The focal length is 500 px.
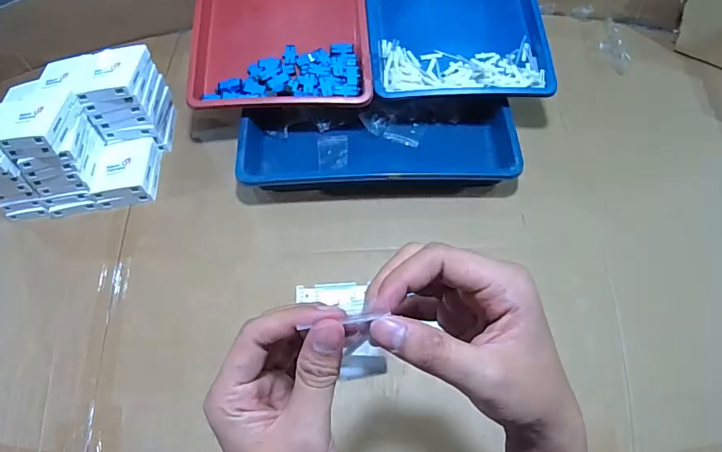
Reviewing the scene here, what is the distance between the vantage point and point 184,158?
0.676 meters

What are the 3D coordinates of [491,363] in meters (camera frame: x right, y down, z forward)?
(0.066, 0.066, 0.234)

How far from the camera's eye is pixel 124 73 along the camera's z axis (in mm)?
578

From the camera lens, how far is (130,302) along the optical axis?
22.32 inches

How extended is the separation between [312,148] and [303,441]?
48.1 centimetres

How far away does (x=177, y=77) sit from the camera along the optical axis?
0.771 m

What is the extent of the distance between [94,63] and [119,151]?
13.5cm

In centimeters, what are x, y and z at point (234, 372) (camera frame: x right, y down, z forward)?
(-6.6, 7.5, 24.5)

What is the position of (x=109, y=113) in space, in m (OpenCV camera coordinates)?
(-0.335, -0.167, 0.611)

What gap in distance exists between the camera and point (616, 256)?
22.04 inches

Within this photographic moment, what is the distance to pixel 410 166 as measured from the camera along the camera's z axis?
25.00 inches

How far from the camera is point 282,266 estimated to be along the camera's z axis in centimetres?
58.2

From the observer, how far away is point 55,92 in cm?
55.4

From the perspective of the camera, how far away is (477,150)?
2.131ft
